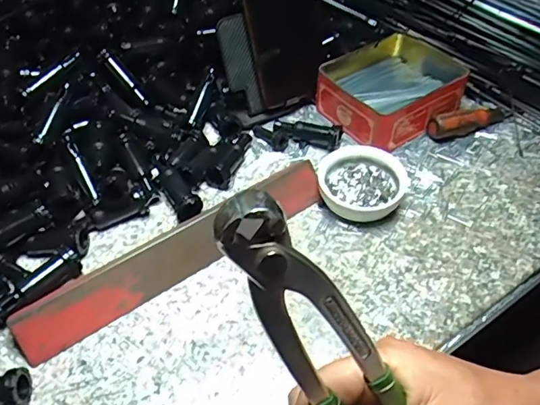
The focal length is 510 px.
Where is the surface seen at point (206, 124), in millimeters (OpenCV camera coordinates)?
(-65, -80, 518)

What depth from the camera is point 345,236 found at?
415 millimetres

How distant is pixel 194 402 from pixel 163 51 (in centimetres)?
36.4

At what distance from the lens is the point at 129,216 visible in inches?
16.69

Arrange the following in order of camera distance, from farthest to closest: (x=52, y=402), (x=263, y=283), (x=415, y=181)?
(x=415, y=181), (x=52, y=402), (x=263, y=283)

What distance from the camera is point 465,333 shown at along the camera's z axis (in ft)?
1.175

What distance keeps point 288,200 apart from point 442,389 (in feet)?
0.770

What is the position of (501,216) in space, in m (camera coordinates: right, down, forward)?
(0.194, 0.012, 0.426)

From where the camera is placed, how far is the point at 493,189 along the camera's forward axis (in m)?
0.444

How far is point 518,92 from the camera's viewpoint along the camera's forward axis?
50.7 cm

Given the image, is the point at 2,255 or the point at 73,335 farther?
the point at 2,255

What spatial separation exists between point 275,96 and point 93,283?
1.170 feet

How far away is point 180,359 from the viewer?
0.346m

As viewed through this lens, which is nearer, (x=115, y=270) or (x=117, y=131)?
(x=115, y=270)

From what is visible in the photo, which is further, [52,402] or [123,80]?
[123,80]

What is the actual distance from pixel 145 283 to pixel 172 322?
0.039 m

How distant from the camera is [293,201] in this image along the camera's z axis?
17.17 inches

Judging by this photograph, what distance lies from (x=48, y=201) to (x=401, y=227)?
0.945ft

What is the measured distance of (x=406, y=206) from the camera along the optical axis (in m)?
0.433

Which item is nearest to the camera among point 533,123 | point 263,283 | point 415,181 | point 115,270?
point 263,283

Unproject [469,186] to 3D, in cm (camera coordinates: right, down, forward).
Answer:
(17.8, -1.4, 45.1)

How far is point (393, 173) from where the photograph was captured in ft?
1.429

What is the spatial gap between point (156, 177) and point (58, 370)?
178 millimetres
